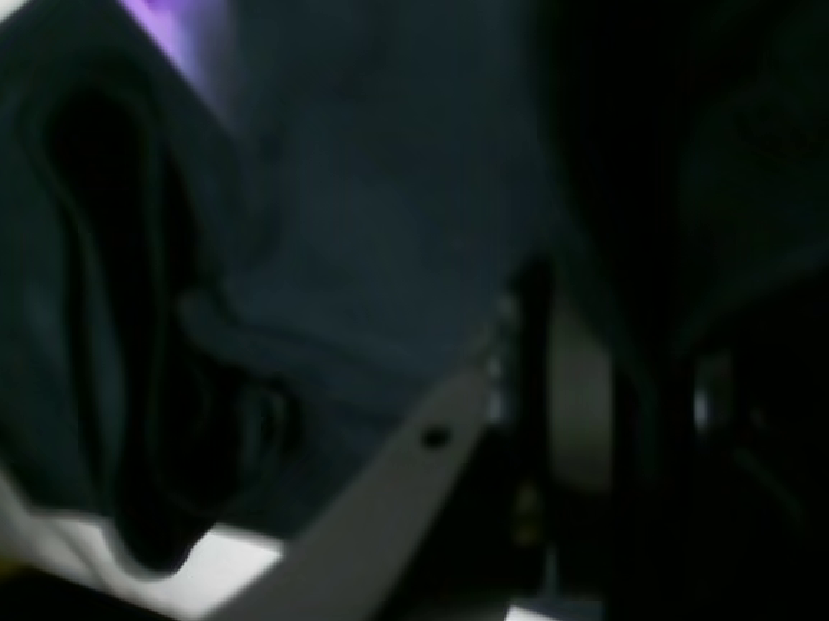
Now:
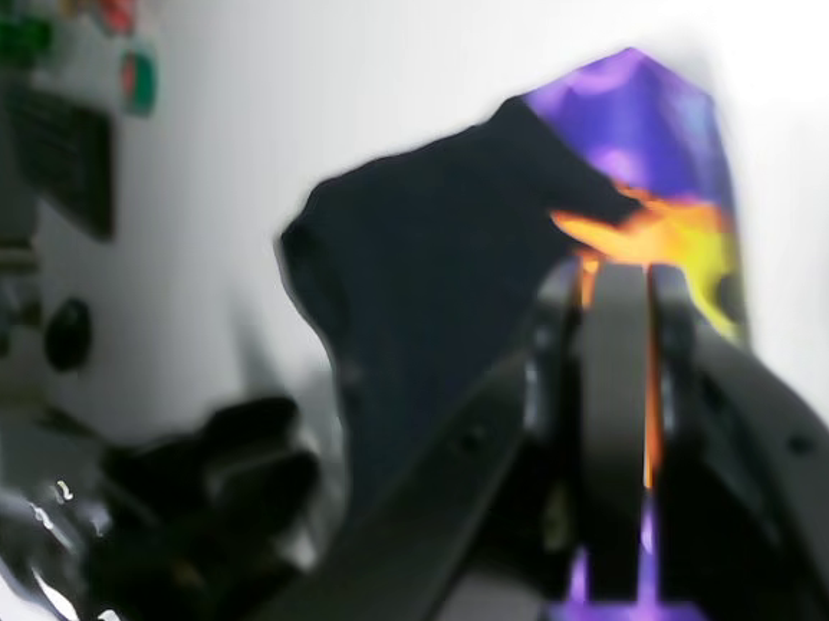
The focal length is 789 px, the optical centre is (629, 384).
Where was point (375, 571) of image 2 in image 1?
on the gripper
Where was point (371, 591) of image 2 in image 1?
on the gripper
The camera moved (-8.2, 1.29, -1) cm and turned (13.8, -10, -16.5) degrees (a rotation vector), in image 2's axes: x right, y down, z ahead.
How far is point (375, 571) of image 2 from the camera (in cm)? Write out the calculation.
Same point in image 1: it moves with the camera, so can't triangulate
Depth ≈ 6.8 cm
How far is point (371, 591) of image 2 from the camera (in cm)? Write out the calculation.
Same point in image 1: it moves with the camera, so can't triangulate
Depth ≈ 6.6 cm
